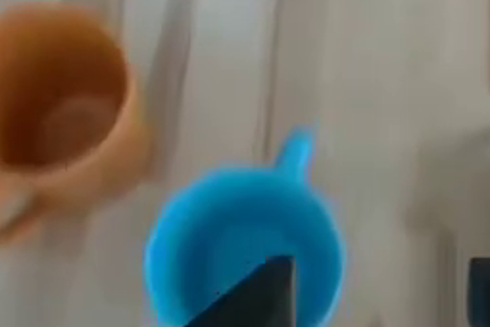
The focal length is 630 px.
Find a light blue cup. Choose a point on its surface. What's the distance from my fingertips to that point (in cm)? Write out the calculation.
Where the fingertips would meet: at (400, 285), depth ≈ 10.9 cm
Light blue cup: at (250, 216), depth ≈ 34.7 cm
Forward = object depth − fingertip depth = 34.7 − 10.9 = 23.8 cm
Right of the fingertips ≈ -6.0 cm
Down from the fingertips ≈ 0.3 cm
Total distance = √(forward² + right² + down²) = √(23.8² + (-6.0)² + 0.3²) = 24.5 cm
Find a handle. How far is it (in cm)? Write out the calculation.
Location: (293, 162)
Edges: (289, 173), (307, 128)
Apparent span = √((307 − 289)² + (173 − 128)²) = 48 px
Actual span ≈ 2.5 cm
Distance from the camera = focal length × actual span / apparent span = 630 × 2.5 / 48 = 32.8 cm
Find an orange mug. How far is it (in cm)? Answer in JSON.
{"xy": [41, 95], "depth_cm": 35.7}
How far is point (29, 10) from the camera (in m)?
0.295
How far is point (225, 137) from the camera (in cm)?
38.9
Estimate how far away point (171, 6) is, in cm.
40.8
